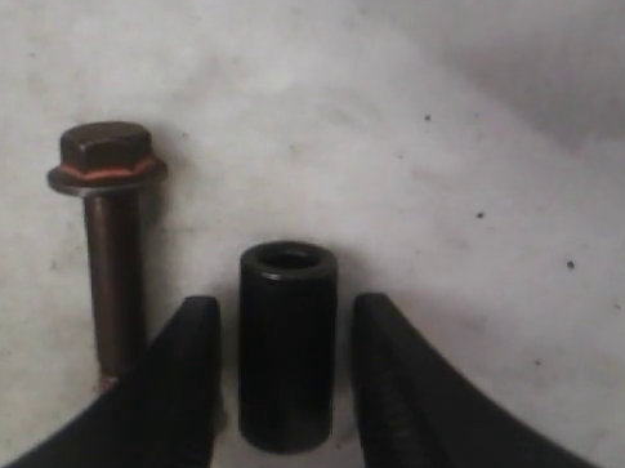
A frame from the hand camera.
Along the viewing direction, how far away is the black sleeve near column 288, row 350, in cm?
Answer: The camera sees the black sleeve near column 288, row 350 at a depth of 11.1 centimeters.
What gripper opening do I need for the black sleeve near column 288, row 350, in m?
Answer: The real-world width of the black sleeve near column 288, row 350 is close to 0.018 meters.
